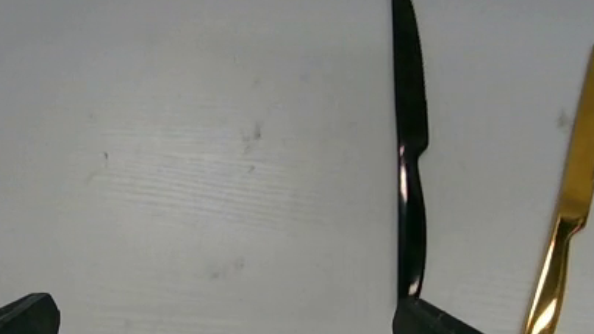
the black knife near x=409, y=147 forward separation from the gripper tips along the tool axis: 18.7 centimeters
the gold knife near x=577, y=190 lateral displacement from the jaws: 20.7 centimeters to the right
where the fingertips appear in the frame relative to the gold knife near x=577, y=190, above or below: below
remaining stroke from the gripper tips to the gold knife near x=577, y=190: 16.5 centimeters
